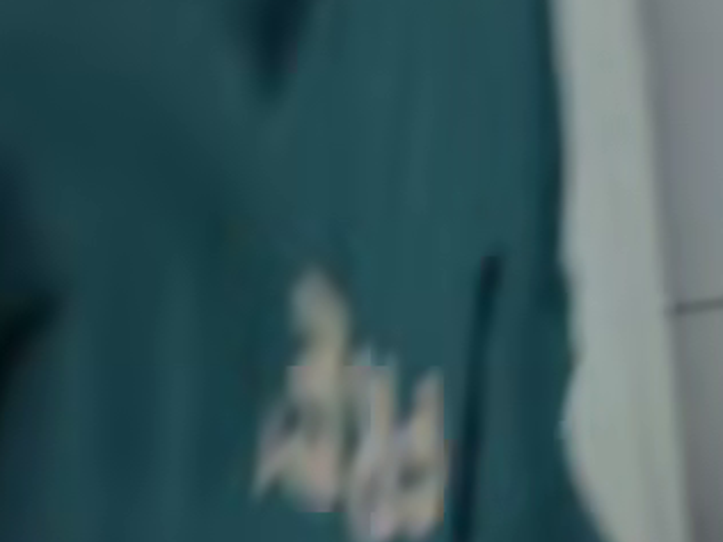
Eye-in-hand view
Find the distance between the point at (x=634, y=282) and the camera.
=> Approximately 32.5 in.
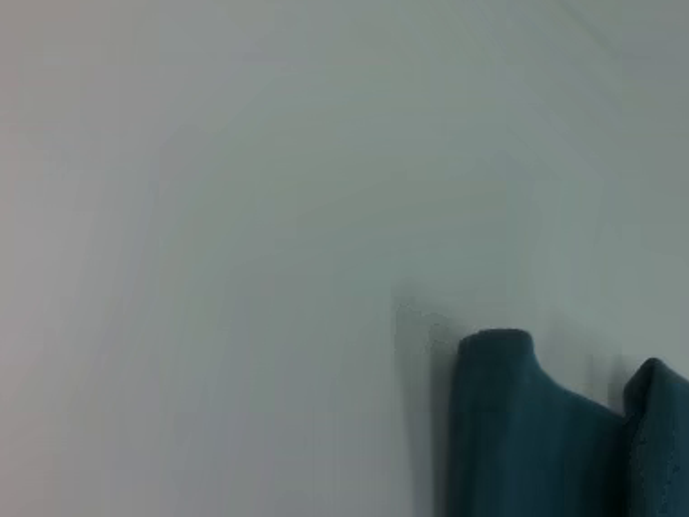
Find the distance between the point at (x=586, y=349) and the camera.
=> Approximately 11.5 in.
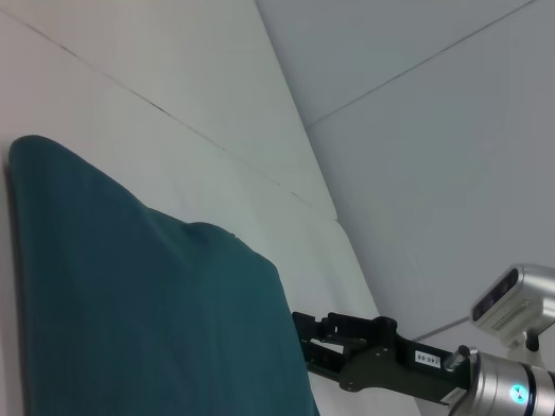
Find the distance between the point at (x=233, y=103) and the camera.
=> Approximately 30.2 in.
